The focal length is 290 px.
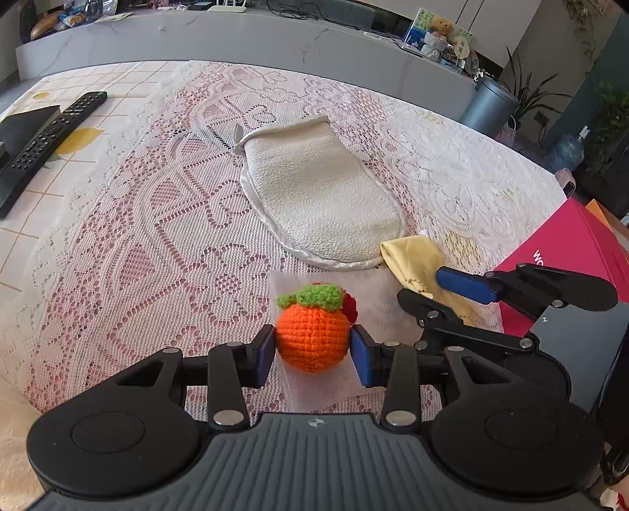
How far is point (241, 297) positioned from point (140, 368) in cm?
10.4

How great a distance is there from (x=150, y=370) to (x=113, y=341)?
9.1 centimetres

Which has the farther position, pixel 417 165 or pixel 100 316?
pixel 417 165

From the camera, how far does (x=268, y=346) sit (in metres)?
0.120

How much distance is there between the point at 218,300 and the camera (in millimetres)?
175

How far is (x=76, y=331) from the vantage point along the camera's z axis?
134mm

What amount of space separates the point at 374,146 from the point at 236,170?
16.4cm

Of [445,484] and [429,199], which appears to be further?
[429,199]

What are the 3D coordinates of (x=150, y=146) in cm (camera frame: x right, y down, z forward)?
(-15.9, -11.1, 23.3)

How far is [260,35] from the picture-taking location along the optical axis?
1.134 metres

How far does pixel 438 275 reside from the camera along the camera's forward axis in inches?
7.97

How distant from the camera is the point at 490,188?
1.151ft

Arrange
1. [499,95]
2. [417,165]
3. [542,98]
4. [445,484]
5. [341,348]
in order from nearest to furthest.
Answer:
1. [445,484]
2. [341,348]
3. [417,165]
4. [499,95]
5. [542,98]

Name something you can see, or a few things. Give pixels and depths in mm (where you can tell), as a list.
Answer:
- crocheted orange fruit (313,338): 131 mm
- cream mitt (319,193): 239 mm
- lace tablecloth (130,220)

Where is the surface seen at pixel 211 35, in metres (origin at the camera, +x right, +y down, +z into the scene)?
(-0.534, -1.162, 1.090)

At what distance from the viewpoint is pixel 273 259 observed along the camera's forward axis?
20.1 cm

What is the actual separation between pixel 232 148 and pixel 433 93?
5.304ft

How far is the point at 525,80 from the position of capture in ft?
4.402
